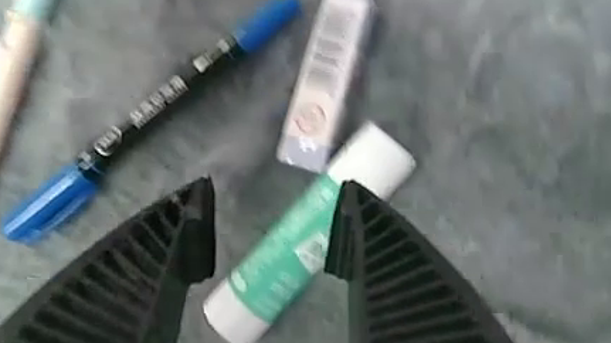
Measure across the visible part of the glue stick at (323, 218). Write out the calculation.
Actual size ≈ 8.9 cm
Opposite edges: (219, 335), (394, 140)
Apparent size = √((394 − 219)² + (335 − 140)²) = 262 px
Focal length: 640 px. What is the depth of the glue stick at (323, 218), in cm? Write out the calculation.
Distance = focal length × actual size / apparent size = 640 × 8.9 / 262 = 21.7 cm
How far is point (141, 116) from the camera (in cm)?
23.8
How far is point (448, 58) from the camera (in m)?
0.210
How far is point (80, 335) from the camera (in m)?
0.091
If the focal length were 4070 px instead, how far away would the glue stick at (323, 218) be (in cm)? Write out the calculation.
Distance = focal length × actual size / apparent size = 4070 × 8.9 / 262 = 138.3 cm
